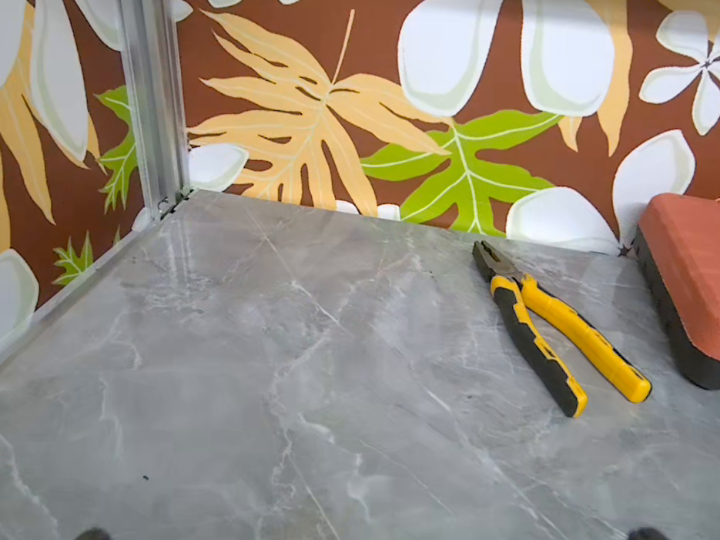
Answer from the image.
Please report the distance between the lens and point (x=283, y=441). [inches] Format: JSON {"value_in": 11.1}
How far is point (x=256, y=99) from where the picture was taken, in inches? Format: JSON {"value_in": 20.2}
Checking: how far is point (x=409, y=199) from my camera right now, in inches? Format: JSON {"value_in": 20.9}
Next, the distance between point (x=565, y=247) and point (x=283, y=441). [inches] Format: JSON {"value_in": 14.2}
